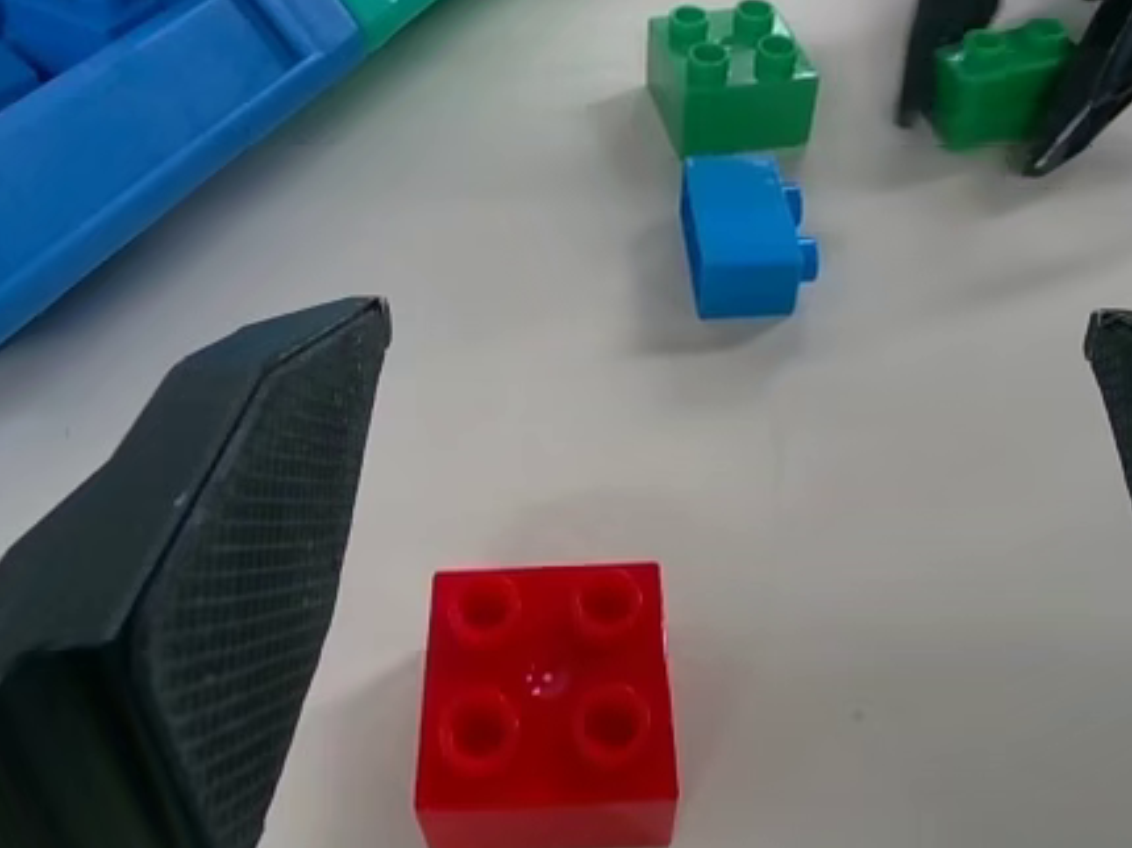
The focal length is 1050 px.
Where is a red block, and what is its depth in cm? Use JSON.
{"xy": [548, 707], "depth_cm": 12.7}
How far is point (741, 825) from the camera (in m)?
0.138
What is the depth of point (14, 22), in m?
0.222
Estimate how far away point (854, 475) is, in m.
0.180
